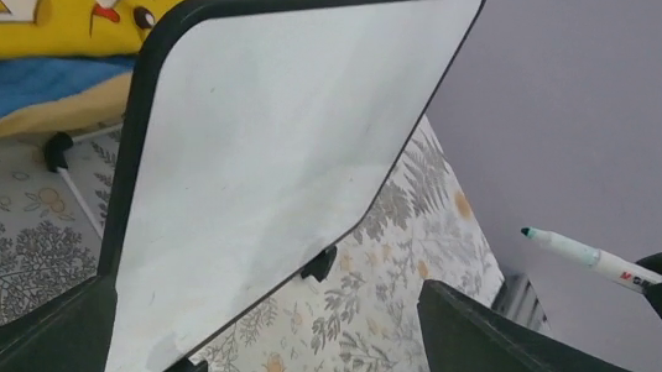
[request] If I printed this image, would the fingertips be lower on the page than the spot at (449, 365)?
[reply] No.
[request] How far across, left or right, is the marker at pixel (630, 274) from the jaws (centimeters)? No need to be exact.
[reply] 14 centimeters to the right, approximately.
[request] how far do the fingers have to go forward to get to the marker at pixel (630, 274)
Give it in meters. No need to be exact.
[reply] Looks like 0.04 meters.
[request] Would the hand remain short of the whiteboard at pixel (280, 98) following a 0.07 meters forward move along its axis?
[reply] yes
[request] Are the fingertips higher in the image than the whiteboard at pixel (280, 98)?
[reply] No.
